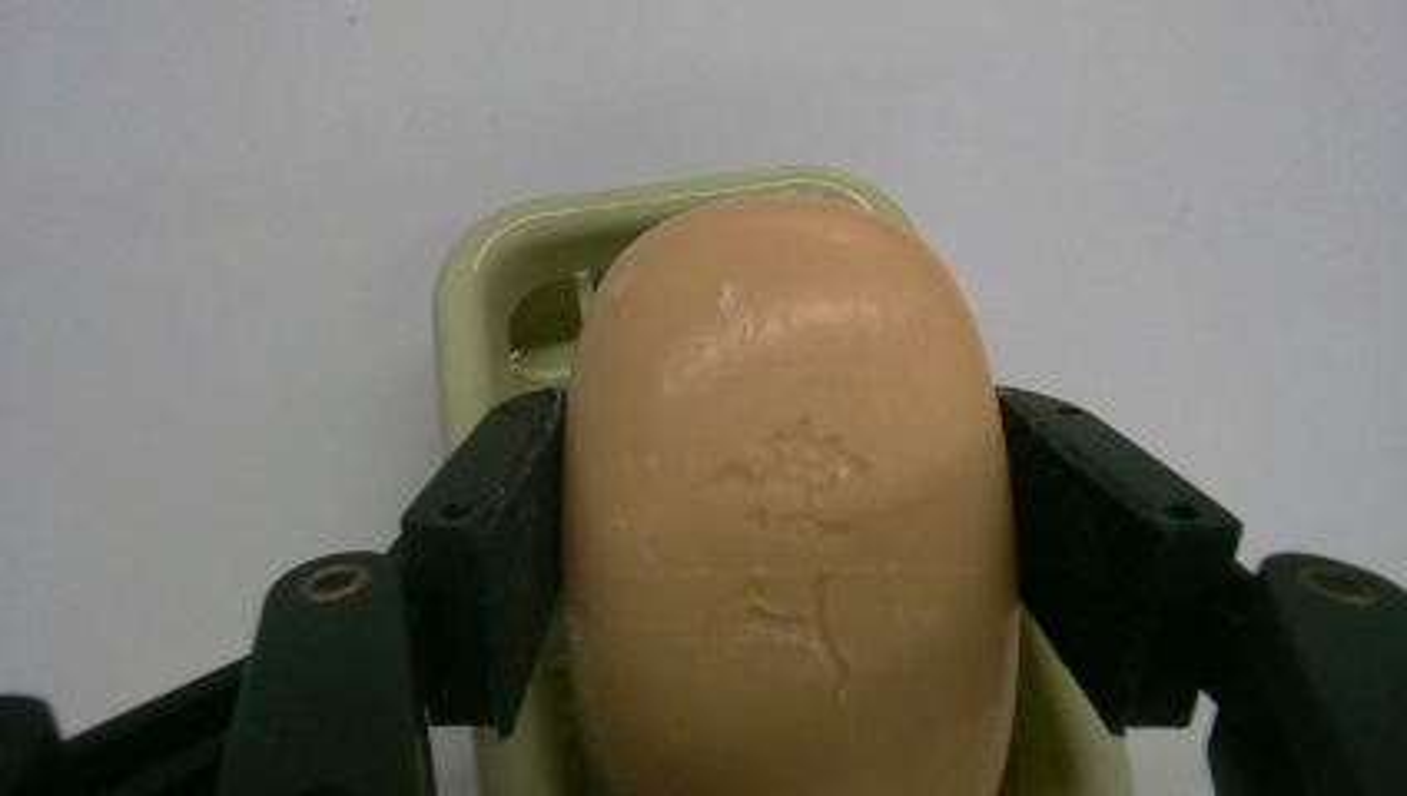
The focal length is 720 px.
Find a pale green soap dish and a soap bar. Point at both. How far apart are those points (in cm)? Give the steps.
Pale green soap dish: pixel (529, 260), depth ~ 12.4 cm
Soap bar: pixel (788, 545), depth ~ 7.4 cm
Gap in the image plane ~ 5.5 cm
Depth gap = 12.4 - 7.4 = 5.0 cm
Total distance = sqrt(gap in the image plane**2 + depth gap**2) = sqrt(5.5**2 + 5.0**2) = 7.4 cm
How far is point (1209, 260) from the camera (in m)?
0.169
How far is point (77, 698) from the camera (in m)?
0.116
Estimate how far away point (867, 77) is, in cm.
18.5
